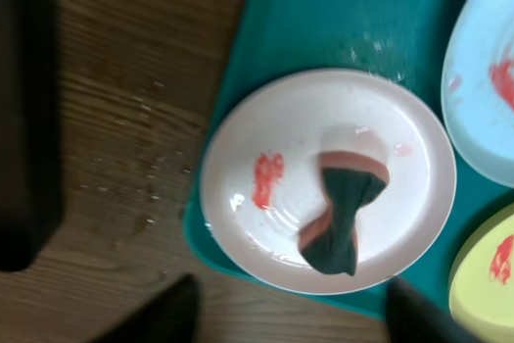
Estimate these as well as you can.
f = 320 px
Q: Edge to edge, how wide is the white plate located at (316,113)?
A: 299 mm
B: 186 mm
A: B: 186 mm
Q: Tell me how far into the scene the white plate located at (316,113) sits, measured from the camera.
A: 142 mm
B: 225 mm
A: B: 225 mm
